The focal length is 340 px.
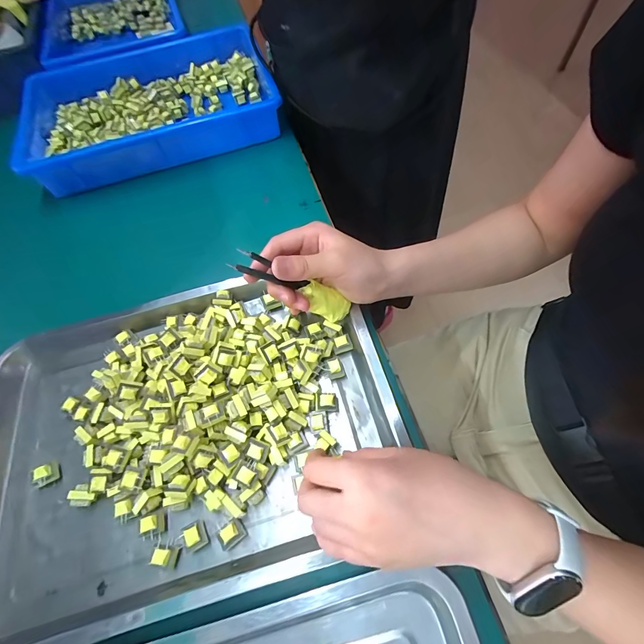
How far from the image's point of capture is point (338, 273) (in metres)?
0.301

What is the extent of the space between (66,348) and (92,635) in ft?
0.868

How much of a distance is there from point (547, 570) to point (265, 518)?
207 mm

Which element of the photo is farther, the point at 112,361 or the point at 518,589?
the point at 112,361

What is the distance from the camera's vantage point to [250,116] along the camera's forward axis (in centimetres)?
48.6

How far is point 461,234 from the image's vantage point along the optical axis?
36.9 cm

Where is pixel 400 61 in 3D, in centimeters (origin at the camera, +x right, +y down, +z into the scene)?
(9.0, -29.9, 38.9)

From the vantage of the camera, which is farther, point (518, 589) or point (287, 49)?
point (287, 49)

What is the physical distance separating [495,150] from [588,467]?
187.8cm

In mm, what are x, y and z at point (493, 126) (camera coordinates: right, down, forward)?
(861, -978, 1678)

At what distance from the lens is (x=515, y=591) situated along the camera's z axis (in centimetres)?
21.0

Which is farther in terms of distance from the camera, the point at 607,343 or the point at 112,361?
the point at 112,361

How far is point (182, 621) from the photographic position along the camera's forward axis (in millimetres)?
252

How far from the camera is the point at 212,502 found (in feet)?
0.955

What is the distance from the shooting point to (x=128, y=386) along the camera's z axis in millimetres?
330

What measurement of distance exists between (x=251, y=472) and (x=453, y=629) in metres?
0.190

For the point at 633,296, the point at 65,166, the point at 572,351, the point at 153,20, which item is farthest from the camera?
the point at 153,20

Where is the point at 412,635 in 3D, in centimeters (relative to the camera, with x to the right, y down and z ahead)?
(6.7, 23.1, 25.0)

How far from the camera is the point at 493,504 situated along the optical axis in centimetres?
21.9

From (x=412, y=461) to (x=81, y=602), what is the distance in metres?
0.282

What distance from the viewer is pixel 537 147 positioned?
1761 millimetres

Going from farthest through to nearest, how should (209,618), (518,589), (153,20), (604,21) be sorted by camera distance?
1. (604,21)
2. (153,20)
3. (209,618)
4. (518,589)

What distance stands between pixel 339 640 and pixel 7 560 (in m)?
0.280
